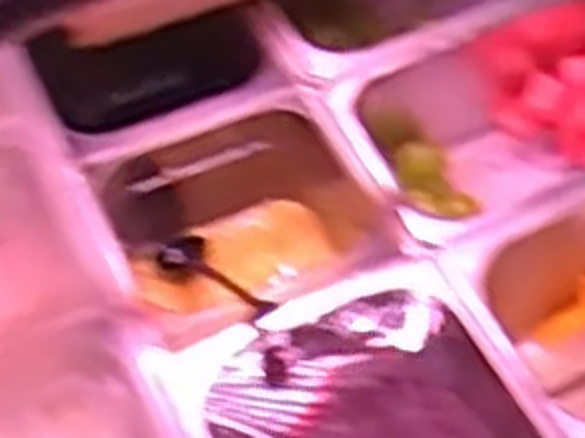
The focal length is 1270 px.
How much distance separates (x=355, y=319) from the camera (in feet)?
2.397

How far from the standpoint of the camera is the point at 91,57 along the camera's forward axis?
2.988ft

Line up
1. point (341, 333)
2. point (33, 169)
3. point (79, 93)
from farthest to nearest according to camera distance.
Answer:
point (79, 93)
point (33, 169)
point (341, 333)

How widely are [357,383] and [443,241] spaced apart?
0.389ft

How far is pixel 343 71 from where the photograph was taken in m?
0.875

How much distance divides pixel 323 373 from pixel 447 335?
75 millimetres

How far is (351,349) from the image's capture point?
0.727 metres

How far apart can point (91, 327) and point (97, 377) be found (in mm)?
29

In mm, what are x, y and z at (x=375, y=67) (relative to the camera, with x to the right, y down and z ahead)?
(56, -103, 861)

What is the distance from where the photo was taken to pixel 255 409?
71.1cm

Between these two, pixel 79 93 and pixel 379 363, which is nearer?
pixel 379 363

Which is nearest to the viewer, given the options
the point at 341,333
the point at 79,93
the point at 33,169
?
the point at 341,333

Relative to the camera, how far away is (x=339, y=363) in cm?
72.4

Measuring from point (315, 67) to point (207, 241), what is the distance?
0.464 feet

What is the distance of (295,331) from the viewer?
28.48 inches

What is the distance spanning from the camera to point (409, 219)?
2.668ft

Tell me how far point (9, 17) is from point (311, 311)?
232mm

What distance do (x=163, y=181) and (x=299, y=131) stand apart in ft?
0.327

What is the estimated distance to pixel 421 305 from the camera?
0.743m

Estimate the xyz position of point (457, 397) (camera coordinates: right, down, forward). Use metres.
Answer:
(0.092, 0.100, 0.711)

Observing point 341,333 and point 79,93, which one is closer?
point 341,333

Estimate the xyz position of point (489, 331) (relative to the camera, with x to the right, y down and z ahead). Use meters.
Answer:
(0.114, 0.065, 0.731)
